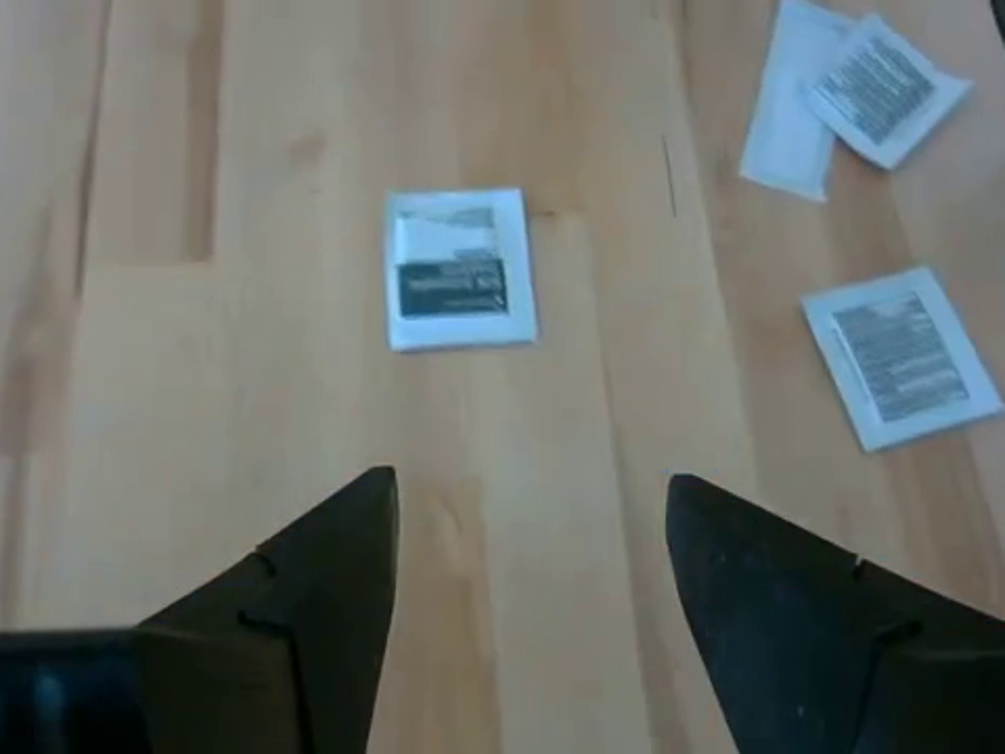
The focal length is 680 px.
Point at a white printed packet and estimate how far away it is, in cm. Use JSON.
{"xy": [913, 380], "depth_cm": 23.2}
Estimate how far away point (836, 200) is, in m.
0.252
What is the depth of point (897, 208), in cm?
25.3
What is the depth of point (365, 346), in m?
0.226
